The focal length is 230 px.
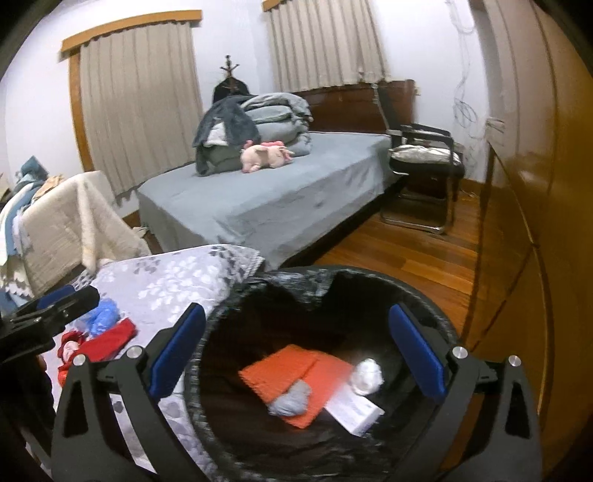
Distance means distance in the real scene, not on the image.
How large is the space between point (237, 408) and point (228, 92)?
3.058 meters

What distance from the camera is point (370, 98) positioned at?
1.856 meters

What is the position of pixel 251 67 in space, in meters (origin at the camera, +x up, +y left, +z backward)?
(2.527, 0.674, -2.493)

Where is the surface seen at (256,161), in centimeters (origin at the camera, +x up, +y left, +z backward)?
(47.1, 23.9, -124.1)

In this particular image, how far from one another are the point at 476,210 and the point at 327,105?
1.868 meters

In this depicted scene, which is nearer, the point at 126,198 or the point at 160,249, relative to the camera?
the point at 160,249

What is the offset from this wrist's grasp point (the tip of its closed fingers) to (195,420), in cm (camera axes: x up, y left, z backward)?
(-13.9, 10.4, -2.8)

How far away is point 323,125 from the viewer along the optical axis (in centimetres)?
237.3

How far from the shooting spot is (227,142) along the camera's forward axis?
132.7cm

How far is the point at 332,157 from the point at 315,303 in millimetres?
1150

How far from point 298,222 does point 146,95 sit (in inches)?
94.75

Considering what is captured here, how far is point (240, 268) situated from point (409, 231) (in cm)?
118.3

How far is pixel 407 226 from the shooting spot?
1.373 m

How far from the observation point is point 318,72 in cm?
202.7

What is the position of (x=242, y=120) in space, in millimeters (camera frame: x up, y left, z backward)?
(805, 364, -1307)

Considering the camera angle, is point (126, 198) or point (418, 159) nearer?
point (418, 159)

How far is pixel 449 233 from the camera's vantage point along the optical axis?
125.8 centimetres

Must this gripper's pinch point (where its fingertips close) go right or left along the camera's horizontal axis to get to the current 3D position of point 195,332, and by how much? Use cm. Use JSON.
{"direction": "left", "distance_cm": 5.1}

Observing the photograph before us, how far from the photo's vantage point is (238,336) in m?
0.306

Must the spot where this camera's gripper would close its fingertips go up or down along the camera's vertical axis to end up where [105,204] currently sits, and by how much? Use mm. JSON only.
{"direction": "up", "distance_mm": 168}

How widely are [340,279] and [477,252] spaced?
121.2 centimetres

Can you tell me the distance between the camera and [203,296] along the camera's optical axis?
368 millimetres

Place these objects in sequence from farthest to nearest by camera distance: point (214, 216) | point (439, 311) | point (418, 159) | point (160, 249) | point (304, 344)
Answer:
point (160, 249), point (418, 159), point (214, 216), point (304, 344), point (439, 311)

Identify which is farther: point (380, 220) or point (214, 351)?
point (380, 220)

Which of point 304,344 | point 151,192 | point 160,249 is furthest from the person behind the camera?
point 160,249

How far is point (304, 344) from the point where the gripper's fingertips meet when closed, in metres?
0.277

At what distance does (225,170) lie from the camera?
1.489 metres
